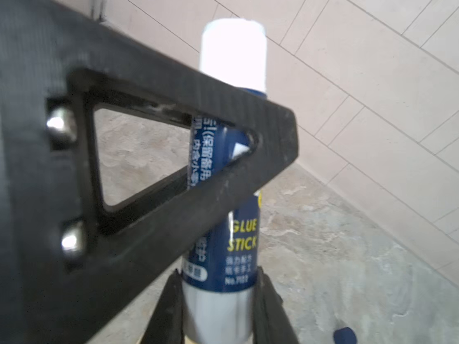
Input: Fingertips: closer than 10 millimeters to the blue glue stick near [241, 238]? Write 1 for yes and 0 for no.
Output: 0
